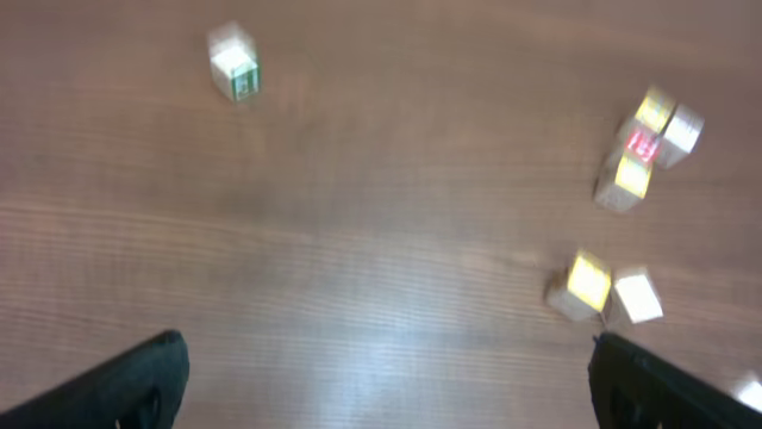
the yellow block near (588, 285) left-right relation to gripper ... right
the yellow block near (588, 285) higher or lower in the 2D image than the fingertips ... higher
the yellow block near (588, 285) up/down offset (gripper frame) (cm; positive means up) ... -9.9
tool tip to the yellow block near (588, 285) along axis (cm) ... 16.2
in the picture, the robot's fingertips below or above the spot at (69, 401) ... above
